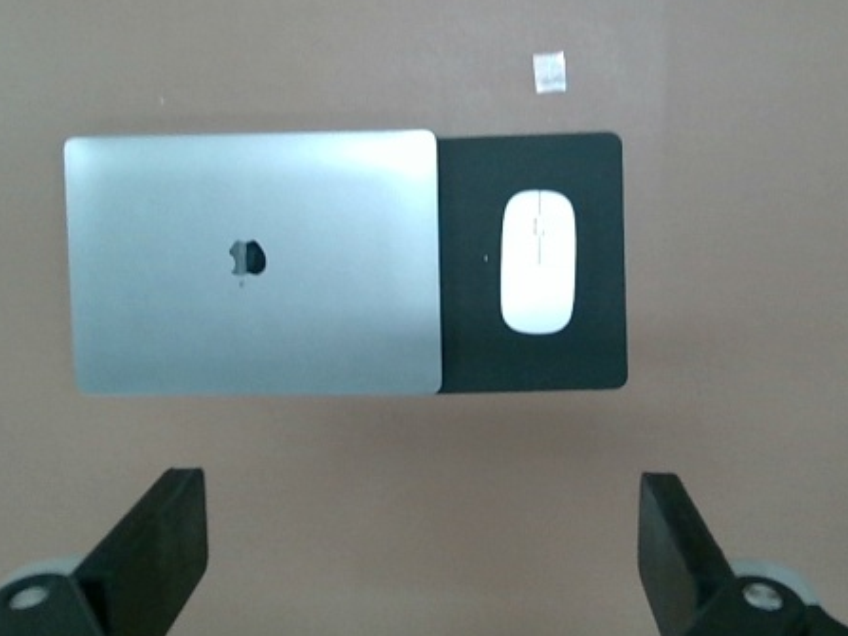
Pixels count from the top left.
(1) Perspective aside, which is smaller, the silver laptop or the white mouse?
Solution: white mouse
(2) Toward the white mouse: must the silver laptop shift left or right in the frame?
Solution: right
